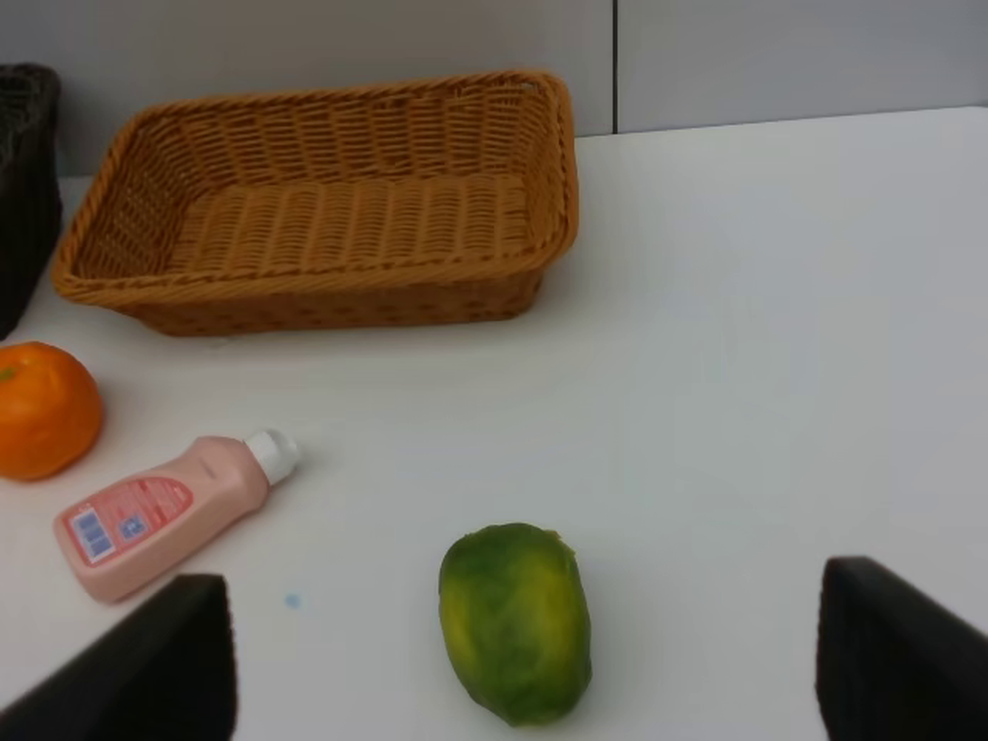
Query: Could you estimate how far the green fruit seen at 517,622 is from the fingertips of the gripper (centimetres)?
Result: 24.5 centimeters
